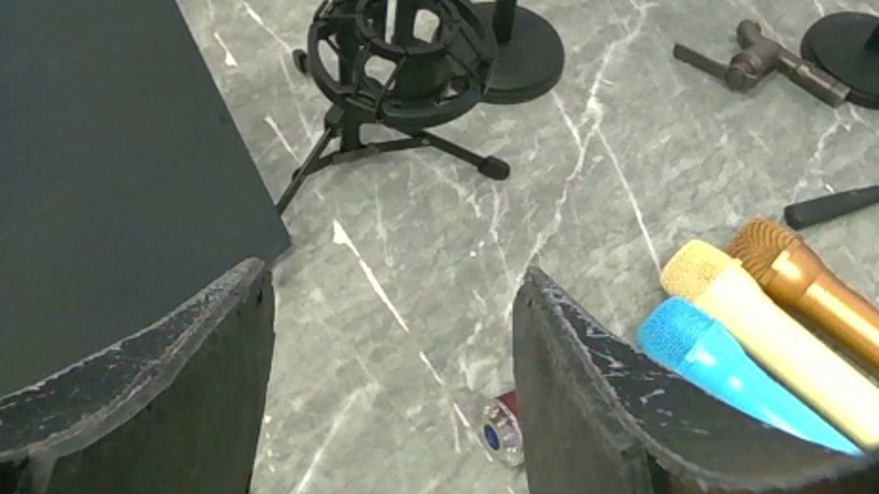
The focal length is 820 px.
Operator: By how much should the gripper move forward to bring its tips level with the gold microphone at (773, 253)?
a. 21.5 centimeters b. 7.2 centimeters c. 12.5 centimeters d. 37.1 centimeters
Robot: a
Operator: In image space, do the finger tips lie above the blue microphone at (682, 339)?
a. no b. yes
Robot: b
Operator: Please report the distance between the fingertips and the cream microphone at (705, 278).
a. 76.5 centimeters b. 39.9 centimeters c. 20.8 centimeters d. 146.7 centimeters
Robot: b
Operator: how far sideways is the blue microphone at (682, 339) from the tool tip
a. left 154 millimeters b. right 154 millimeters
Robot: b
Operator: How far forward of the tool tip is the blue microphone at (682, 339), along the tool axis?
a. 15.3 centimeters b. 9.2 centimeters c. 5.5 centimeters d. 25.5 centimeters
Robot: a
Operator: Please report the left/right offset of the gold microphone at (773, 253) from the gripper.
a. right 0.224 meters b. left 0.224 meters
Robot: a
